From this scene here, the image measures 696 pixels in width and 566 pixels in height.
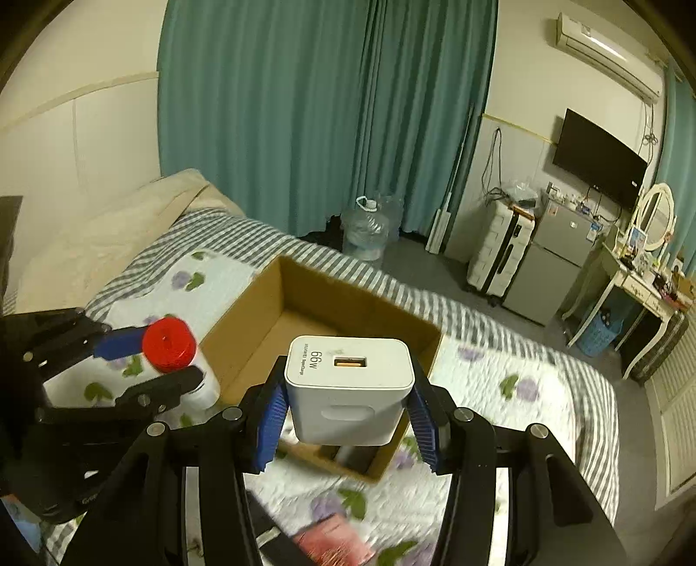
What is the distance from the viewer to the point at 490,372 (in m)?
0.36

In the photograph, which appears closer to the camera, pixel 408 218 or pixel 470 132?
pixel 470 132

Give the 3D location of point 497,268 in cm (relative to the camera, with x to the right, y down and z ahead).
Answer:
(93.2, -14.5, 148.0)

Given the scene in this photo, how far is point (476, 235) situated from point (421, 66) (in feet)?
4.51

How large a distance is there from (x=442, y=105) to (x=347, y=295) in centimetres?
195.8

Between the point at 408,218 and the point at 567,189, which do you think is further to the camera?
the point at 408,218

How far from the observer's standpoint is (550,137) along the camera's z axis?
1180 millimetres

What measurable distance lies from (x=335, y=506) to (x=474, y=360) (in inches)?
11.35

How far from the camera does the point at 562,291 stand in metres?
1.32

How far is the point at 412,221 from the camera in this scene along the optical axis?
2.11 m

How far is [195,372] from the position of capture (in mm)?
131

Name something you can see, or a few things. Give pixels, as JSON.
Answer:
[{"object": "red booklet", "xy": [335, 544]}]

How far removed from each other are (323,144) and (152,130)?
3.929 feet

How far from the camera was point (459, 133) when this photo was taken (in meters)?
1.59

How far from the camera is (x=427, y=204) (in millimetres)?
2007

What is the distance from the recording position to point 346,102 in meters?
1.61

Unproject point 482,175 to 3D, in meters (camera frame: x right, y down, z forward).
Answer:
(0.959, -0.830, 1.615)

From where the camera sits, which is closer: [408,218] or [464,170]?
[464,170]
